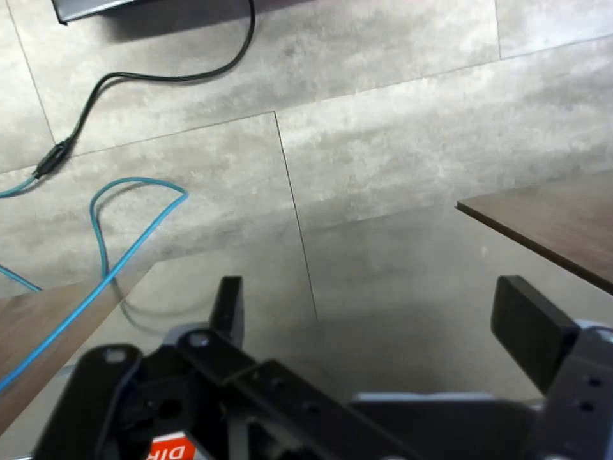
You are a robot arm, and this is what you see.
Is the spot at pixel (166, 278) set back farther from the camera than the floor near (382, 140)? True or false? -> False
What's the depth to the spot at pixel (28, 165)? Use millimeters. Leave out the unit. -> 951
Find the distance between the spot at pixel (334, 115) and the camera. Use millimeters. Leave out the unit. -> 951
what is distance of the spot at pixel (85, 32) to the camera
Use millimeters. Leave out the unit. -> 890
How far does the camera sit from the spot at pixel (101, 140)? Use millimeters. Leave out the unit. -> 944
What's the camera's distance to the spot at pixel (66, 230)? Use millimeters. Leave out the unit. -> 988
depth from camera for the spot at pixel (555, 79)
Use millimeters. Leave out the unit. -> 959
